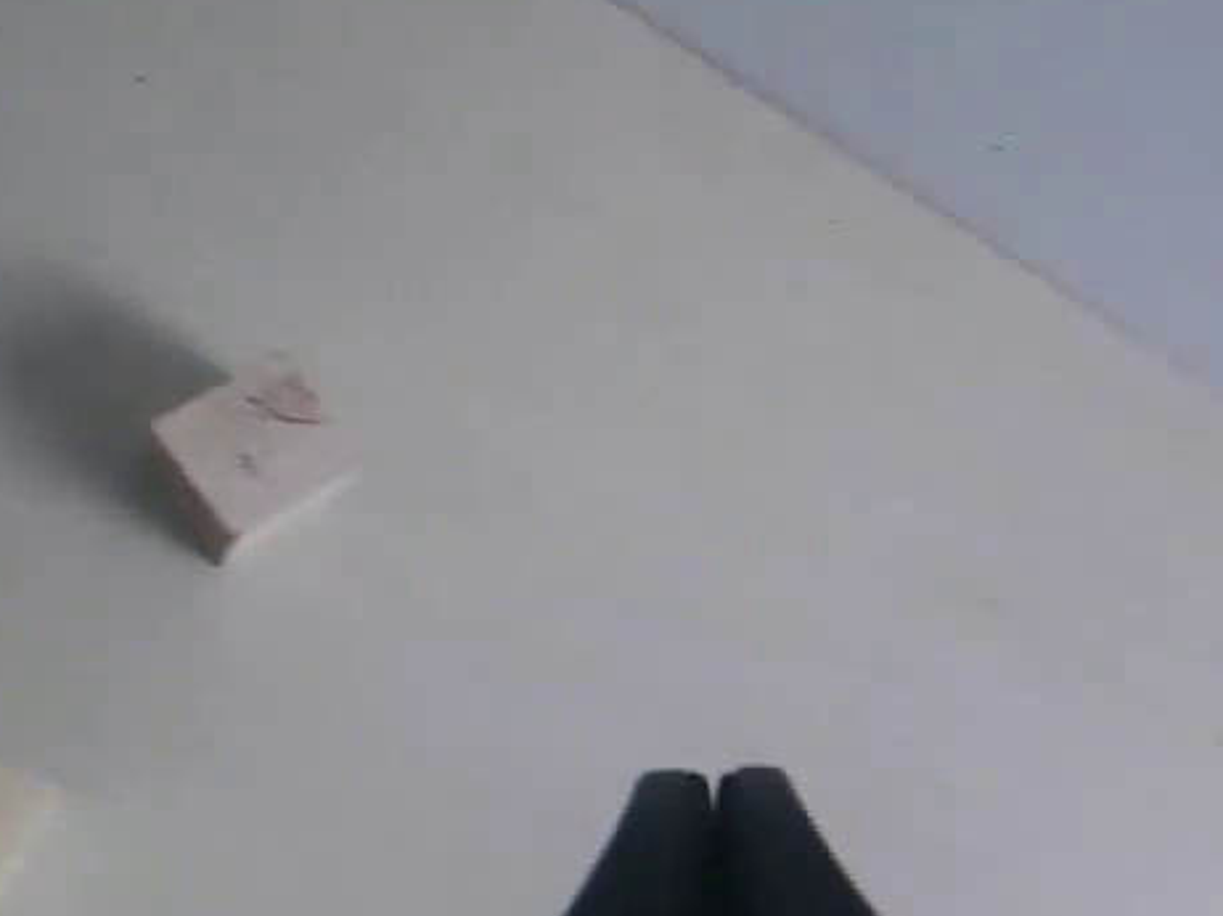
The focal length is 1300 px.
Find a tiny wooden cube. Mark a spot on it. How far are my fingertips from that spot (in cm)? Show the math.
Where the fingertips would meet: pixel (714, 874), depth ≈ 12.0 cm
Tiny wooden cube: pixel (258, 451), depth ≈ 35.1 cm
Ahead = object depth - fingertip depth = 35.1 - 12.0 = 23.1 cm
Right of the fingertips ≈ -11.9 cm
Down from the fingertips ≈ -4.9 cm
Straight-line distance = sqrt(ahead^2 + right^2 + down^2) = sqrt(23.1^2 + (-11.9)^2 + (-4.9)^2) = 26.4 cm
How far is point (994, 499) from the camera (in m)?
0.502
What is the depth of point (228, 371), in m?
0.393
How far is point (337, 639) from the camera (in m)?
0.386
